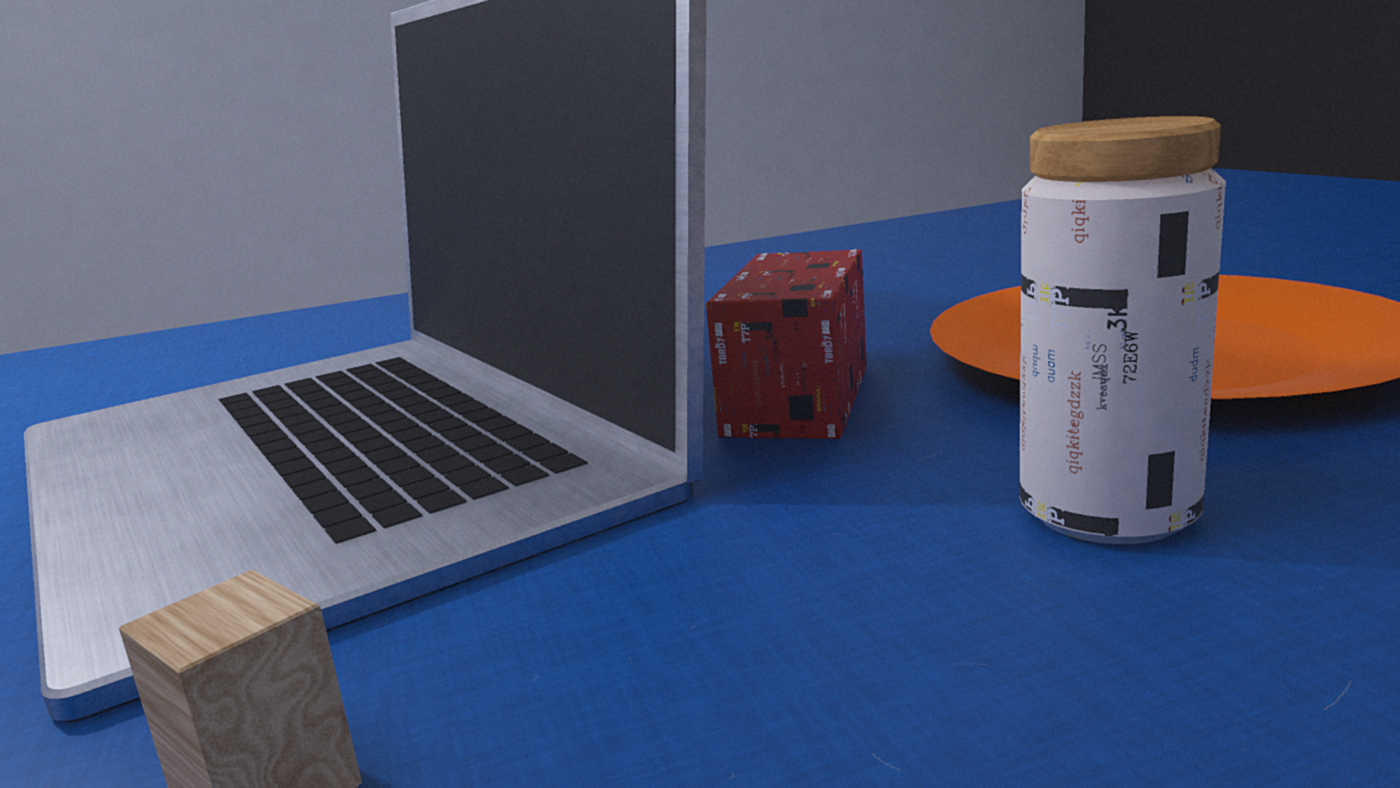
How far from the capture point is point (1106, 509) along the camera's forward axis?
34.7cm

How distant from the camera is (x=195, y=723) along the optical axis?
0.761 ft

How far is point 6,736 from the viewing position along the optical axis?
306mm

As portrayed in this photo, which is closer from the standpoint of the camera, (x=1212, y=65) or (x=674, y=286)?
(x=674, y=286)

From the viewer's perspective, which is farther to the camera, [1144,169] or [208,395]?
[208,395]

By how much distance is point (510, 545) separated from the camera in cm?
38.0

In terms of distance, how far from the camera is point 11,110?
2.506 metres

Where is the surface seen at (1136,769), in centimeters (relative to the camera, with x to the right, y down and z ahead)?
(10.8, 9.3, 24.7)

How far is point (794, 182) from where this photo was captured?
3.674 metres

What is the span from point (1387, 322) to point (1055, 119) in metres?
4.039

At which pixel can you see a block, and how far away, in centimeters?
(242, 689), 23.9 centimeters

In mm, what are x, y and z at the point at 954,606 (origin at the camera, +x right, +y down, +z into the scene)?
(83, 69, 327)

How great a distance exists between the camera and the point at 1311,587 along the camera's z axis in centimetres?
31.8

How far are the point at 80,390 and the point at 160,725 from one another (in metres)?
0.547

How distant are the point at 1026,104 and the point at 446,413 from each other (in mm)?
4080

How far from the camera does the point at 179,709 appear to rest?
0.236 metres

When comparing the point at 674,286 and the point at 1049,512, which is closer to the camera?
the point at 1049,512

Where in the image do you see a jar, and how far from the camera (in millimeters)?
[1119,324], 326 millimeters

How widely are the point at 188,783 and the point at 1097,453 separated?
29.0cm
